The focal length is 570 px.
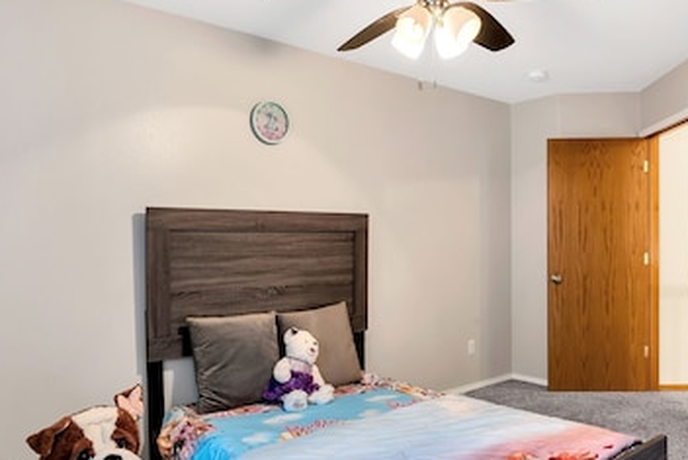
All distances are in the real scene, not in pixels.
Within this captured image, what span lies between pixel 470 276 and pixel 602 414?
54.5 inches

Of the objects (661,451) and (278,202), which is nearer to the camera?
(661,451)

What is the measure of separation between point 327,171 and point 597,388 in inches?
109

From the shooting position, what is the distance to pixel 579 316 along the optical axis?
4.46 meters

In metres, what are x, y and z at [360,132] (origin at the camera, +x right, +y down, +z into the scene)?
(0.13, -0.66, 3.89)

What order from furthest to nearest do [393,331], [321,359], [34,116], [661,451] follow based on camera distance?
[393,331], [321,359], [34,116], [661,451]

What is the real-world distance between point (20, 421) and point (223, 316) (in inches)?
40.5

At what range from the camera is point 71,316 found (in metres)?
2.76

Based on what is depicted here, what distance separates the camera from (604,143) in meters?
4.44

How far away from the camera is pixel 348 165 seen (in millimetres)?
3830

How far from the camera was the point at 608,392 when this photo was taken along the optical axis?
4379mm

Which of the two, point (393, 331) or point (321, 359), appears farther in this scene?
point (393, 331)

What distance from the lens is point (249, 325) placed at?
3.05 meters

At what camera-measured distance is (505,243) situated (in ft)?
15.8

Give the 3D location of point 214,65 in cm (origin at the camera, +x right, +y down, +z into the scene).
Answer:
(-70, -90, 324)

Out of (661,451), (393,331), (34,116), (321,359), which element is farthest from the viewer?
(393,331)

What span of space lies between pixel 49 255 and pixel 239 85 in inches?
53.3

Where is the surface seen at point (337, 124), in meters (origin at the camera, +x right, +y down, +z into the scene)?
(-0.03, -0.69, 3.77)

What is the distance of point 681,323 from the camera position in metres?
4.52

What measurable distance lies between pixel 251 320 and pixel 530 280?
2659 mm

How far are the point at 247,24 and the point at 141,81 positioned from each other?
0.66m

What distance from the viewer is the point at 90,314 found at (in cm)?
281
